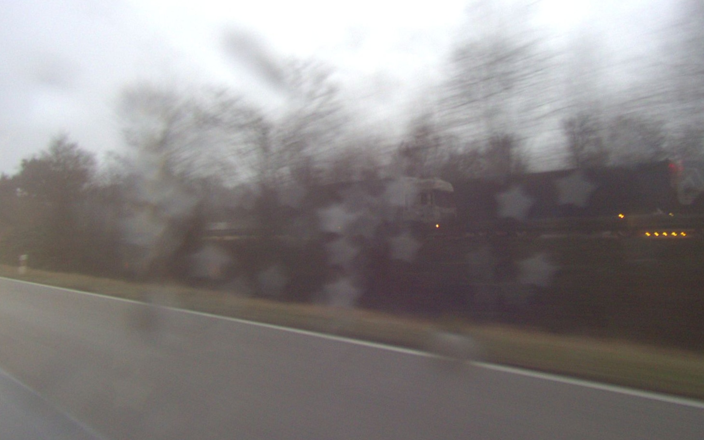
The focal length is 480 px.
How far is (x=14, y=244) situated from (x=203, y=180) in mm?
23083

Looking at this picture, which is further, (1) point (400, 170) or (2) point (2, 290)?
(2) point (2, 290)

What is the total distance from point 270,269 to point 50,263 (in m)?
20.1

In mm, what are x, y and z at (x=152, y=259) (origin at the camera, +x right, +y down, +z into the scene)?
(-8295, 1619, 20422)

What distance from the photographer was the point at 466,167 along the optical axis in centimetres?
1052

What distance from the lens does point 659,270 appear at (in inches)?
307

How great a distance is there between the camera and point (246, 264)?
15149mm

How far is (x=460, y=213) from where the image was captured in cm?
1076

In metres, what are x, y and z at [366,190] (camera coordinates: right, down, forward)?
(0.38, -0.75, 12.75)

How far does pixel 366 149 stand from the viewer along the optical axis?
12.4m

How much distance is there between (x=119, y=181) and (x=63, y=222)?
190 inches

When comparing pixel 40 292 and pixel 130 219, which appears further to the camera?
pixel 130 219

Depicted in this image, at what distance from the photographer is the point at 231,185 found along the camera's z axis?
19.8m

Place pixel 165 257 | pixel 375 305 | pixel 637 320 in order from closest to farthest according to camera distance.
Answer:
1. pixel 637 320
2. pixel 375 305
3. pixel 165 257

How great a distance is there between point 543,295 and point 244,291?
35.6 ft

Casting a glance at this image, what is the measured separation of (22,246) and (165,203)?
17480 millimetres

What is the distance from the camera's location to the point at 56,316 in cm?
988

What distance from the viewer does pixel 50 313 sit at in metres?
10.5

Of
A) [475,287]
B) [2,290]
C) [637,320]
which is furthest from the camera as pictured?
[2,290]

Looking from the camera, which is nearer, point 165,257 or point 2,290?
point 2,290

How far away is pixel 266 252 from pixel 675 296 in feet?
36.7

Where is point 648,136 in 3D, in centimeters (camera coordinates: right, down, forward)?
(657, -180, 1048)

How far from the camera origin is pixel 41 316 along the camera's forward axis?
997 cm
